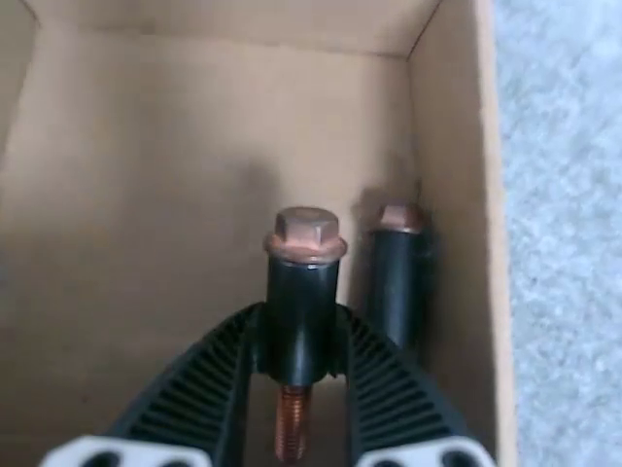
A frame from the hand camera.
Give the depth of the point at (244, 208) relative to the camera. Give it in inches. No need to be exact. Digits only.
6
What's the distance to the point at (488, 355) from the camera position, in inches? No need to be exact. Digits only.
4
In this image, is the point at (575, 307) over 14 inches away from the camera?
No
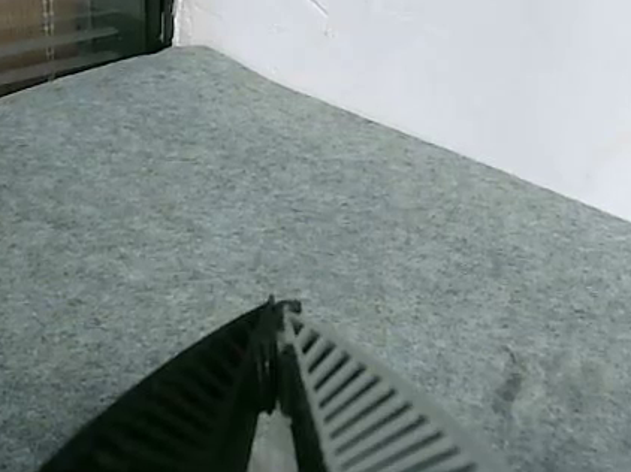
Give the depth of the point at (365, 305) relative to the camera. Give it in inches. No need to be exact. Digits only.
13
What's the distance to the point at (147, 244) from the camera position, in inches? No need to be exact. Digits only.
13
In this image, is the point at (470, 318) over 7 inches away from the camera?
Yes
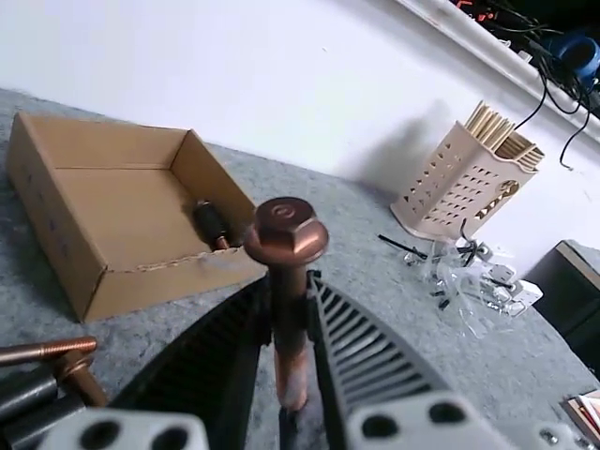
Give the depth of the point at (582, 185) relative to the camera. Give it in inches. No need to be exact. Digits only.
40
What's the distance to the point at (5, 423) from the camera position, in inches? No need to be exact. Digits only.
7
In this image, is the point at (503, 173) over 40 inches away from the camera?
No
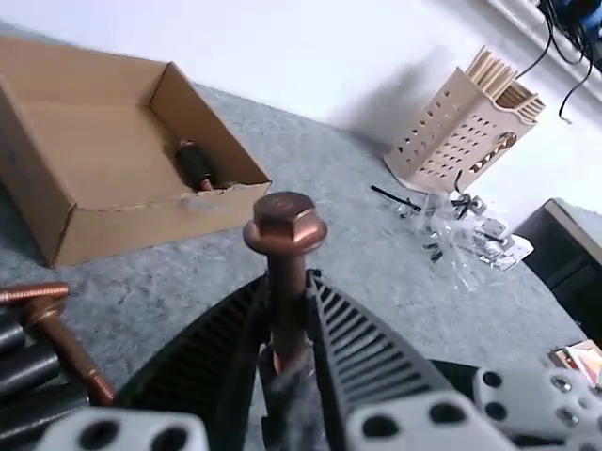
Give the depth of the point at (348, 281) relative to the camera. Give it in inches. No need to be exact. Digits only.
15
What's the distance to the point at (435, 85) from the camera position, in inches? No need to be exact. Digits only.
26
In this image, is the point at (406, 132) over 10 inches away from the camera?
Yes
